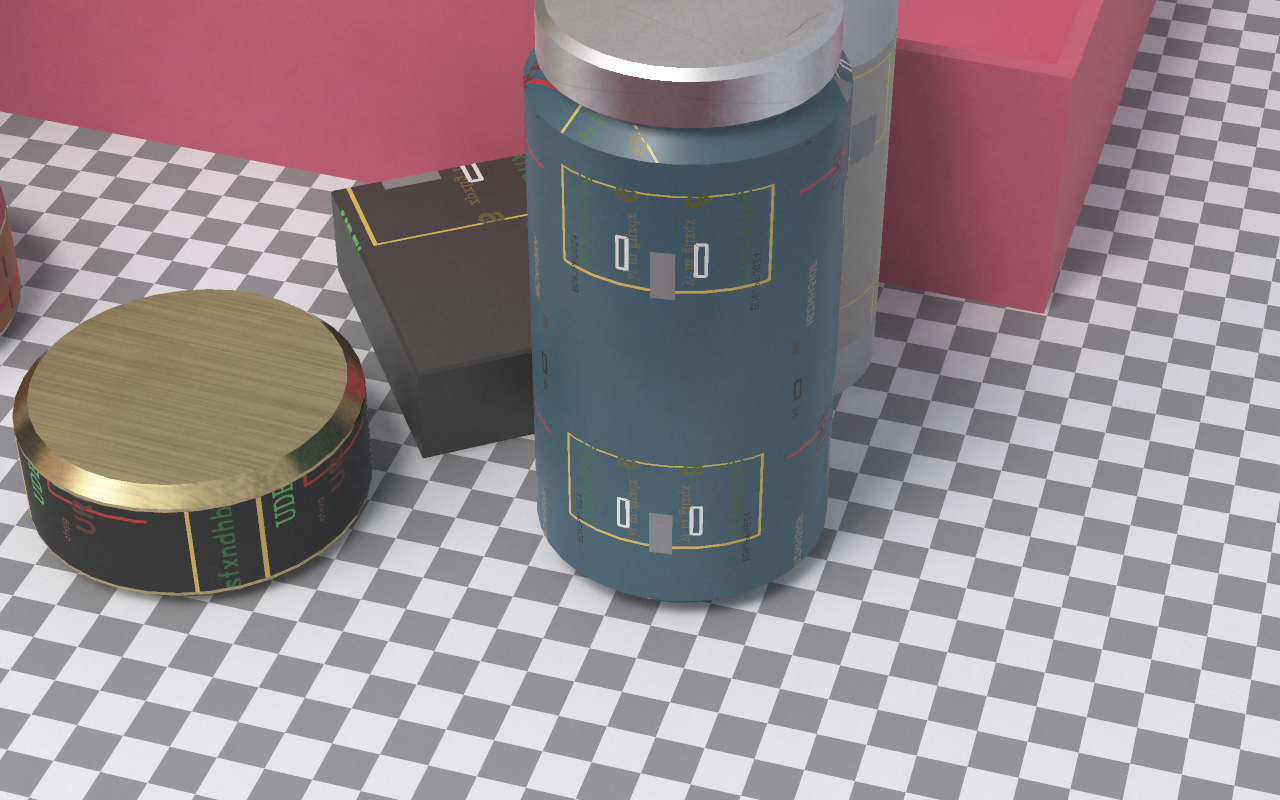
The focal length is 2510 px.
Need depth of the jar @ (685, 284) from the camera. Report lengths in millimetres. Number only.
534

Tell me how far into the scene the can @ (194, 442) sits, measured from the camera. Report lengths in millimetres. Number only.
592

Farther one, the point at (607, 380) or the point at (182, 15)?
point at (182, 15)

